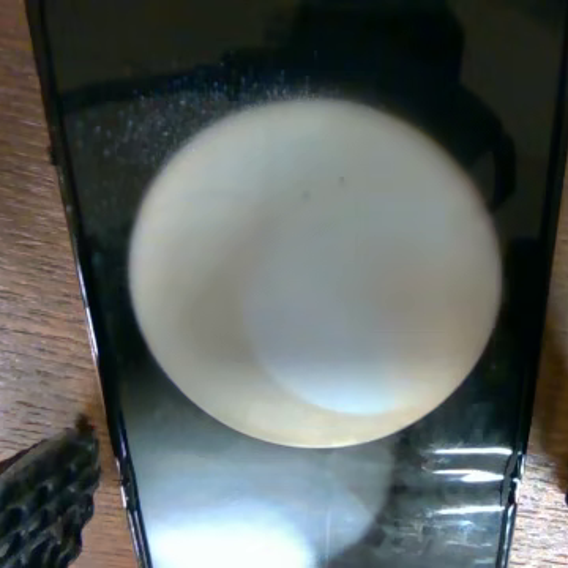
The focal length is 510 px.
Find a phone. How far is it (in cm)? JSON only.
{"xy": [152, 65], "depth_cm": 6.9}
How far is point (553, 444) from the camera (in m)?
0.096
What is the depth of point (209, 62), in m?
0.069
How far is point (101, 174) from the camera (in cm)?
7.4
